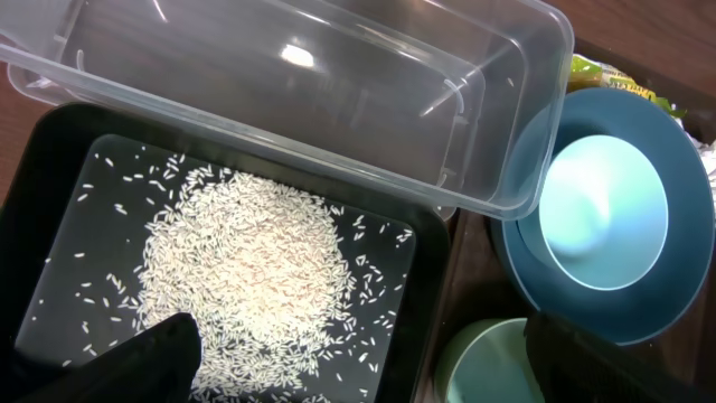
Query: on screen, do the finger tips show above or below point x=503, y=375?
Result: above
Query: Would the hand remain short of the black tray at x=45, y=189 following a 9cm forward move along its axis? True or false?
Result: true
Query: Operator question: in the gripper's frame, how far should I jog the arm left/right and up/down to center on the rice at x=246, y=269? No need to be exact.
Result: left 8cm; down 9cm
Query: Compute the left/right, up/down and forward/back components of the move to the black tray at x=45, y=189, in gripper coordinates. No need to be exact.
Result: left 20cm; down 2cm; forward 14cm
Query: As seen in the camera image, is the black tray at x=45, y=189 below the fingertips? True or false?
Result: false
